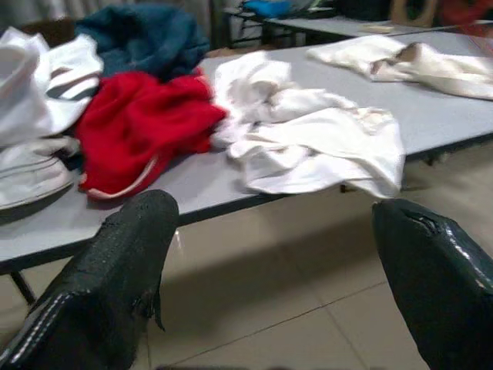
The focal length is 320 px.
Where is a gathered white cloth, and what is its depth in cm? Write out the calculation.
Location: (296, 139)
Endpoints: (223, 121), (398, 127)
Size in the image = √((398 − 223)² + (127 − 121)²) = 175 px
Actual size ≈ 24.5 cm
Depth = focal length × actual size / size in the image = 320 × 24.5 / 175 = 44.8 cm
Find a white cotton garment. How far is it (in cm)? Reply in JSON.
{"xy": [48, 85], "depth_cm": 40.9}
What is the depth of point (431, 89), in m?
0.622
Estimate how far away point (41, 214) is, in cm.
31.5
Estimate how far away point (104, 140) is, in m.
0.364
